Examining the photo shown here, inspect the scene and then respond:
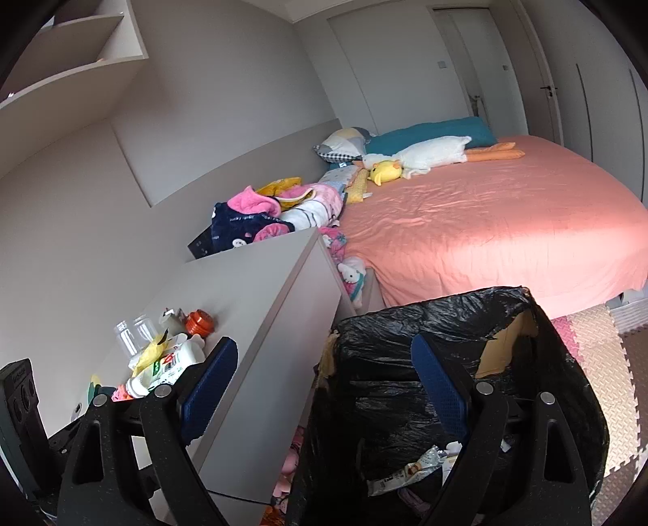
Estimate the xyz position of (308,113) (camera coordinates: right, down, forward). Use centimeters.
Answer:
(-13.7, -136.9, 182.6)

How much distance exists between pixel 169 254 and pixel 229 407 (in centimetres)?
61.8

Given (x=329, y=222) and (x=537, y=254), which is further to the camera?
(x=329, y=222)

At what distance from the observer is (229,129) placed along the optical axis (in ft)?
3.17

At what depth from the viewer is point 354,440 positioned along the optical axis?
359mm

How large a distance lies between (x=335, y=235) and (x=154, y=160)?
71.1 centimetres

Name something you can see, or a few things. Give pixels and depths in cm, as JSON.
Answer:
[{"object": "bin", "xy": [388, 391], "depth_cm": 39.6}]

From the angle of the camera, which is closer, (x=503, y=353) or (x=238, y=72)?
(x=503, y=353)

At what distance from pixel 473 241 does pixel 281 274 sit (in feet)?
2.21

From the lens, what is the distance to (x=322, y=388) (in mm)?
316

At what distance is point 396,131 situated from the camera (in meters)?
1.76

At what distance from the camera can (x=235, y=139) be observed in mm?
1004

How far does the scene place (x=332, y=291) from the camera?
0.54 metres

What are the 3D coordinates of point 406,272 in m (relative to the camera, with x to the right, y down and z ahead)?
(0.287, 0.002, 0.843)

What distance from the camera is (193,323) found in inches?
12.58

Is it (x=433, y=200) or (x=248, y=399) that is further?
(x=433, y=200)

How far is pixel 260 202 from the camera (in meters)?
0.74

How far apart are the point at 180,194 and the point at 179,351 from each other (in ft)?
2.21
